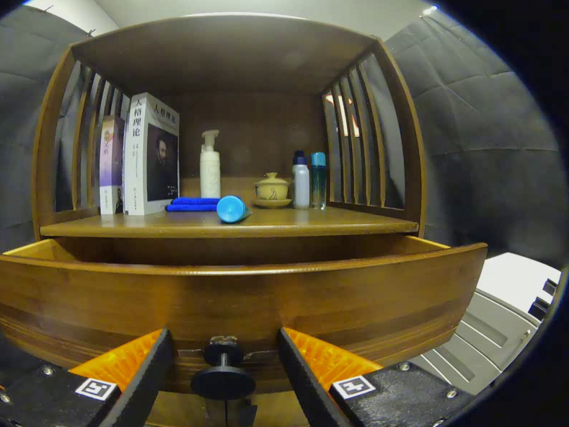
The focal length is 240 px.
The depth of the drawer at (224, 302) is 12.9 cm.
Ranking the spot at (266, 123) and the spot at (403, 266) by depth, the farther comes out as the spot at (266, 123).
The camera is separated from the knob at (223, 373) by 9.2 cm.
Comparing the countertop at (332, 223) and the spot at (377, 273), the more distant object is the countertop at (332, 223).
From the viewpoint of this photo, the spot at (253, 192) is 60.9 cm away.
distance from the countertop at (332, 223) to the drawer at (224, 302) is roughly 20.1 cm
From the viewpoint of this photo, the spot at (134, 392) is 5.2 cm away.
